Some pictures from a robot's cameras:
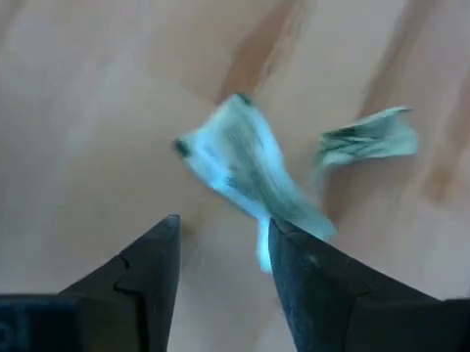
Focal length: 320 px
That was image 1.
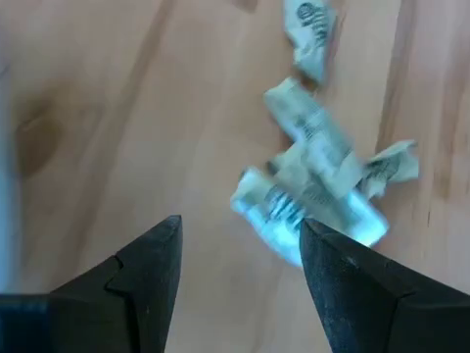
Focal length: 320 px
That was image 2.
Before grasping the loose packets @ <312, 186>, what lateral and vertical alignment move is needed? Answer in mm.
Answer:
Right by 34mm and up by 2mm
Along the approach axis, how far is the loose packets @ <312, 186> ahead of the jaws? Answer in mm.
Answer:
Around 41mm
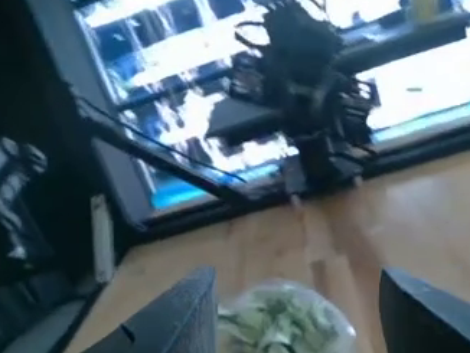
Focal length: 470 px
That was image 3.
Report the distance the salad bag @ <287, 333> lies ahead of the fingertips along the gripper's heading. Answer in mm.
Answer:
Around 223mm
